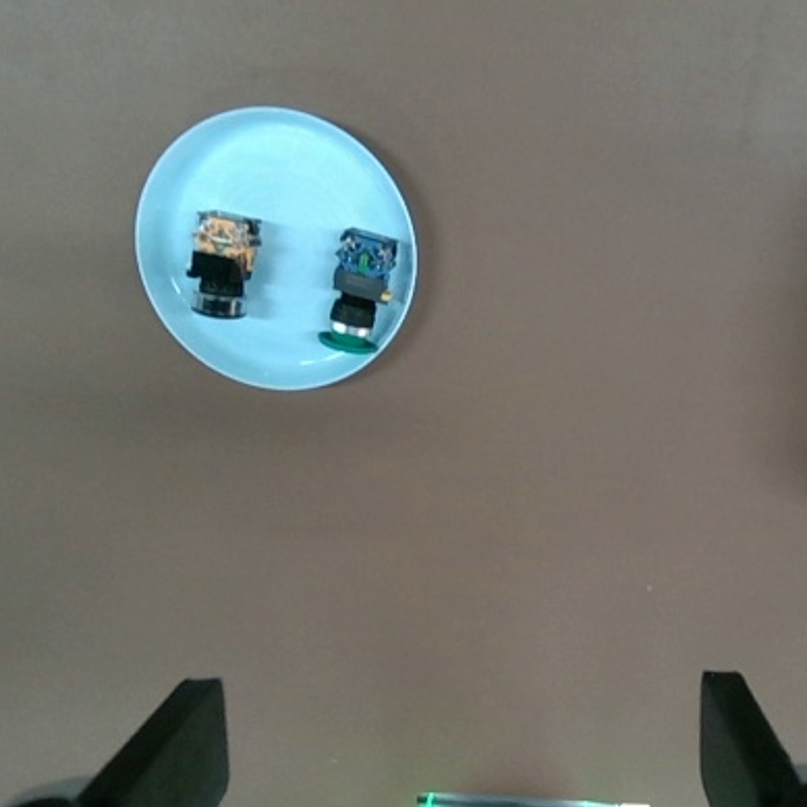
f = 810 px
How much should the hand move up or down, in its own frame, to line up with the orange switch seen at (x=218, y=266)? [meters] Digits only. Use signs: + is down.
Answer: -0.108
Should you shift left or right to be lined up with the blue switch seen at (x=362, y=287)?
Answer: left
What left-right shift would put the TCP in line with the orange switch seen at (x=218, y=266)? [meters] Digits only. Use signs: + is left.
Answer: 0.183
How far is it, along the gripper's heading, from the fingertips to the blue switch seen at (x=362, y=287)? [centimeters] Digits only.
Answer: 36.2
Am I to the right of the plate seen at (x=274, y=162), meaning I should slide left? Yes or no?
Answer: yes
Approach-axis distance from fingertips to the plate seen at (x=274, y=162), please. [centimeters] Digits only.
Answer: 37.4
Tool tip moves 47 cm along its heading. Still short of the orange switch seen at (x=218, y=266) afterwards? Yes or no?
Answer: no
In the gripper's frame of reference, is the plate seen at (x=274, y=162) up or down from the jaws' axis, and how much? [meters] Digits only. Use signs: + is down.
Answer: -0.176
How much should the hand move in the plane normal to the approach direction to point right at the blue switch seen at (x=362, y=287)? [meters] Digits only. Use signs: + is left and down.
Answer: [0.091, -0.095]
